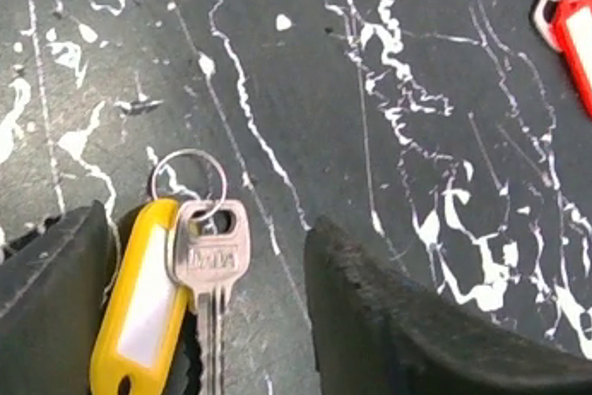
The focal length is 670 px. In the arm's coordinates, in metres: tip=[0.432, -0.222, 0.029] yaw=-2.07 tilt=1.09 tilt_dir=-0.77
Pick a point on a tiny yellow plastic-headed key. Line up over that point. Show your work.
Tiny yellow plastic-headed key: at (142, 320)
Where the gripper would land: (190, 232)
Offset right in the picture ≈ -0.012 m
Offset up in the picture ≈ -0.019 m
Picture right, in the arm's axes = (cos(yaw), sin(yaw)) = (cos(-2.07), sin(-2.07)) = (-0.479, -0.878)
Picture up, in the arm's axes = (-sin(yaw), cos(yaw)) = (0.878, -0.479)
Move = offset right · picture right + offset up · picture up = -0.012 · (-0.479, -0.878) + (-0.019) · (0.878, -0.479) = (-0.011, 0.020) m
Goal = tip + move = (0.432, -0.222) + (-0.011, 0.020) = (0.421, -0.202) m
Length of the move = √((-0.011)² + 0.020²) = 0.023 m
Lined up already (within 0.02 m)? 0.023 ≥ 0.02, so no
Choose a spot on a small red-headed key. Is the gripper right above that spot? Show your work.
Small red-headed key: at (568, 14)
Where the gripper would land: (190, 232)
Offset right in the picture ≈ 0.141 m
Offset up in the picture ≈ 0.076 m
Picture right, in the arm's axes = (cos(yaw), sin(yaw)) = (cos(-2.07), sin(-2.07)) = (-0.479, -0.878)
Picture up, in the arm's axes = (-sin(yaw), cos(yaw)) = (0.878, -0.479)
Move = offset right · picture right + offset up · picture up = 0.141 · (-0.479, -0.878) + 0.076 · (0.878, -0.479) = (-0.001, -0.160) m
Goal = tip + move = (0.432, -0.222) + (-0.001, -0.160) = (0.431, -0.382) m
Length of the move = √((-0.001)² + (-0.160)²) = 0.160 m
Lined up (within 0.02 m)? 0.160 ≥ 0.02, so no
